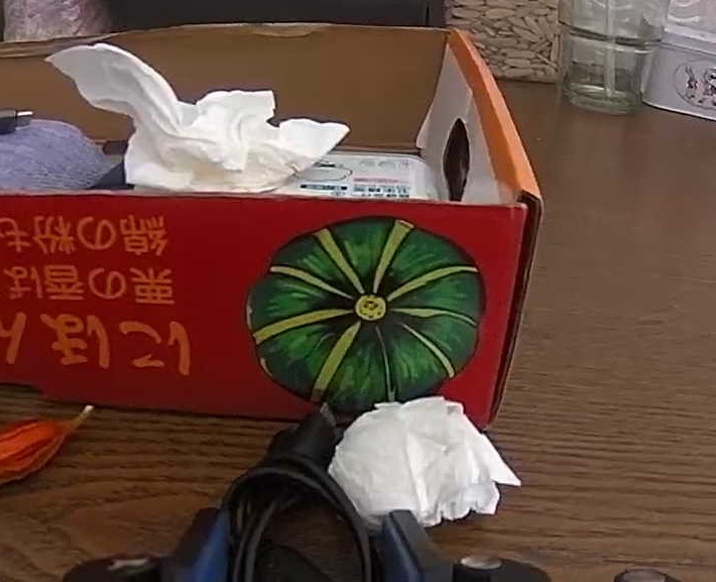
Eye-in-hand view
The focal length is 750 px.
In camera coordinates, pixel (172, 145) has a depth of 21.7 centimetres.
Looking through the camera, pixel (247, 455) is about 19.9 centimetres away.
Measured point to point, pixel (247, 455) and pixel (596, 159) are 31.0 centimetres apart.
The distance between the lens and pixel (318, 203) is 17.3 centimetres.
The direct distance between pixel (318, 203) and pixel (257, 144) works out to 7.1 centimetres.
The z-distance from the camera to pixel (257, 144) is 23.4 centimetres.
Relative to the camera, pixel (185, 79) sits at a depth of 38.5 centimetres.
